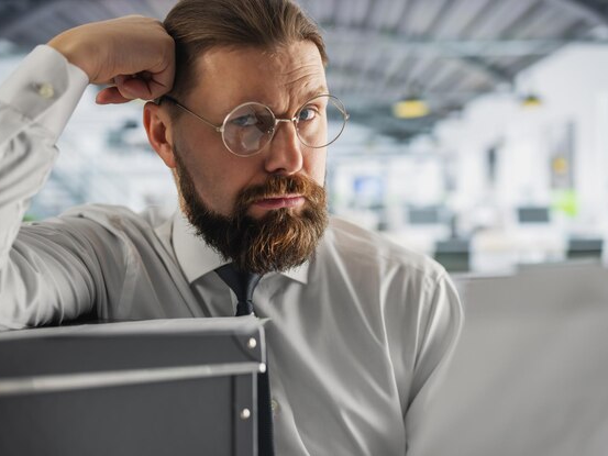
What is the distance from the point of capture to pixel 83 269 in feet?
4.21

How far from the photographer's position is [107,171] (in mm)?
13631

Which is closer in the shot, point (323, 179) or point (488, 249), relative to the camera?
point (323, 179)

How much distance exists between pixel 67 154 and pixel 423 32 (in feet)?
21.5

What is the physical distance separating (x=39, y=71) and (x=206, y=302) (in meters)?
0.56

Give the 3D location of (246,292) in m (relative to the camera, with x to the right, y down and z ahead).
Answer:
(-0.11, 0.13, 1.33)

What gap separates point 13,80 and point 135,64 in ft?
0.85

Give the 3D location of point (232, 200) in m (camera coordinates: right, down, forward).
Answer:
(-0.14, -0.06, 1.35)

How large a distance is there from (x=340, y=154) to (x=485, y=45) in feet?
62.9

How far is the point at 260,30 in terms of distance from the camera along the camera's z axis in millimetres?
1321

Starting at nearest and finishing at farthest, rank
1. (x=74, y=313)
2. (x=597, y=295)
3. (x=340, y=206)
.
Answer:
(x=597, y=295) < (x=74, y=313) < (x=340, y=206)

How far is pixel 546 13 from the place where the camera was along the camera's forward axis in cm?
966

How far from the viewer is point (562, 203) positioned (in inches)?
440

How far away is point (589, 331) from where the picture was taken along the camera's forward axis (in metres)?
0.63

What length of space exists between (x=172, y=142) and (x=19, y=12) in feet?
28.2

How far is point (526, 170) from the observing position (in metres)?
15.7

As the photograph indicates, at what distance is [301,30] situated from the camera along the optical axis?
139 cm

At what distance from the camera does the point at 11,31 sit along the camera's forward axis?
8998 millimetres

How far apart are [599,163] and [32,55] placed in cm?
1109

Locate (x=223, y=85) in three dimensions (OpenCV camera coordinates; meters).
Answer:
(-0.16, -0.29, 1.33)

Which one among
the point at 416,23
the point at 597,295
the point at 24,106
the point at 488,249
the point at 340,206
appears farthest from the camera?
the point at 340,206

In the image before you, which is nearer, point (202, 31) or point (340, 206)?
point (202, 31)

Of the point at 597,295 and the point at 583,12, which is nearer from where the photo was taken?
the point at 597,295
